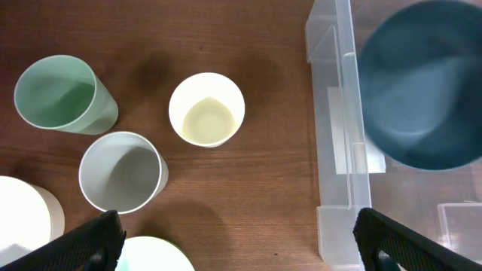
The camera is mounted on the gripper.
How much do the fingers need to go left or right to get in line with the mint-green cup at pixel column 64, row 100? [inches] 8.5 in to the left
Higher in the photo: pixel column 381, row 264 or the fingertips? the fingertips
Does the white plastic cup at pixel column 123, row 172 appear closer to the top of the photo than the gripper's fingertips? yes
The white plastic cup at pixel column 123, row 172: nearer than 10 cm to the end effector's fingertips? no
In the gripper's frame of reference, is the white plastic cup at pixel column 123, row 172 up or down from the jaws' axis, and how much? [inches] 3.9 in down
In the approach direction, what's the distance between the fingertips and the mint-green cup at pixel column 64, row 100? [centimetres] 21.3 cm
